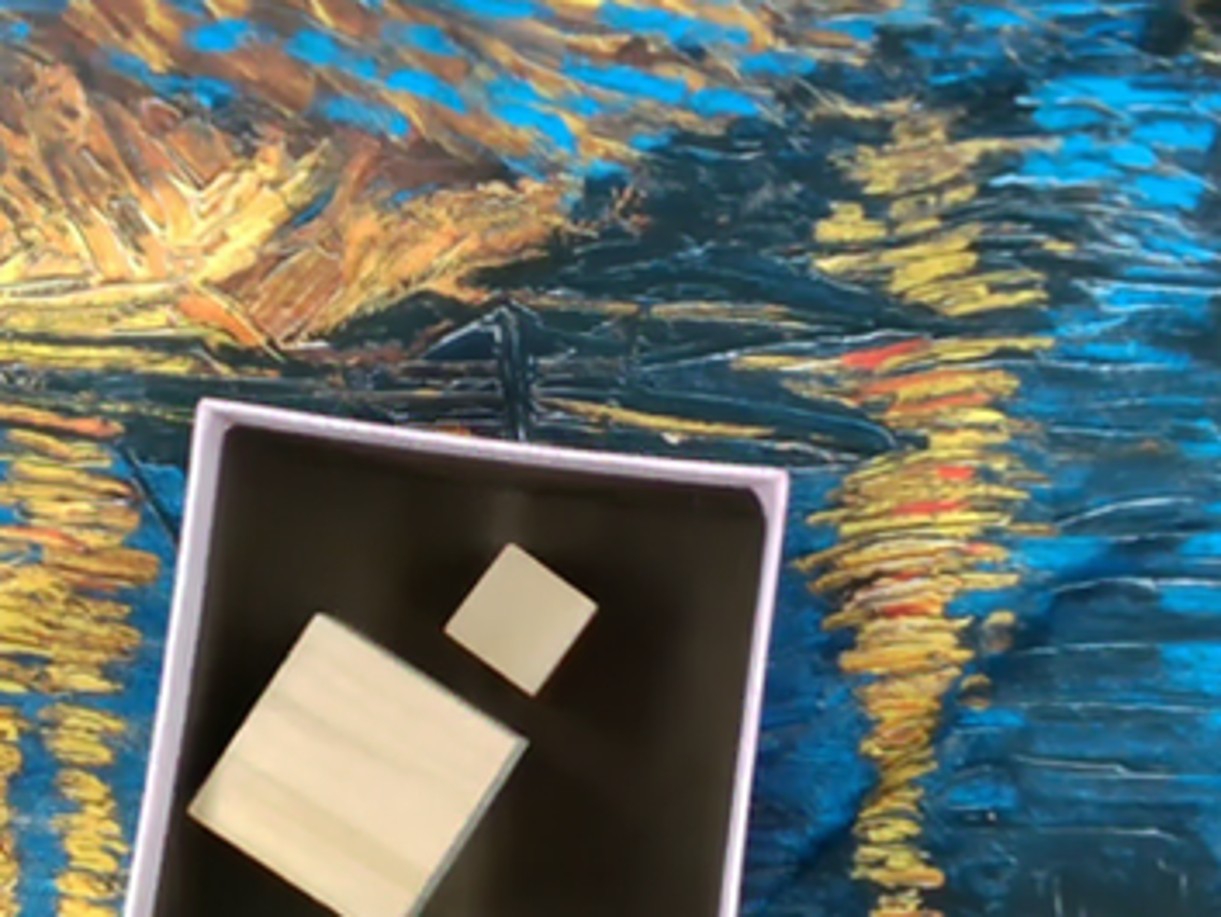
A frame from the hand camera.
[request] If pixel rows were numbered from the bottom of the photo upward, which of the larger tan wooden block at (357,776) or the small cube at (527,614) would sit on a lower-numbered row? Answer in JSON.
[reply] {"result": "the larger tan wooden block"}
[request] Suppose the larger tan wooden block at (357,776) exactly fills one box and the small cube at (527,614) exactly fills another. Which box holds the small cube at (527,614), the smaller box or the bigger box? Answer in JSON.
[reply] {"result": "the smaller box"}
